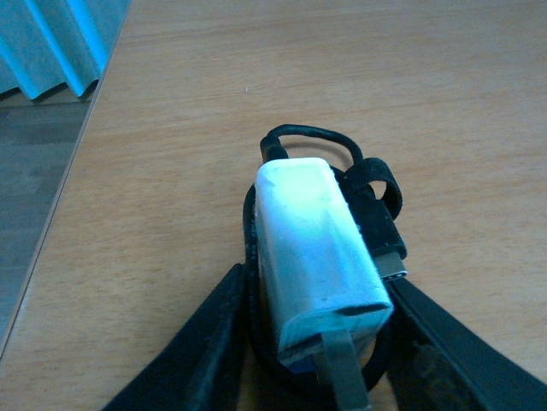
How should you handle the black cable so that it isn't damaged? Gently, without pulling or kinking it
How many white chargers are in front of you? Just one
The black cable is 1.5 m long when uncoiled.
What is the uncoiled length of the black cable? 1.5 m
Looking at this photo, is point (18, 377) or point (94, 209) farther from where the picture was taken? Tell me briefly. That would be point (94, 209).
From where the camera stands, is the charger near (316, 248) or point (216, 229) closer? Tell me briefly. Should be the charger near (316, 248).
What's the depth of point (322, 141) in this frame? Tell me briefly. That's 15 centimeters.
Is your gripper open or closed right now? Your gripper is open, with its two fingers apart.
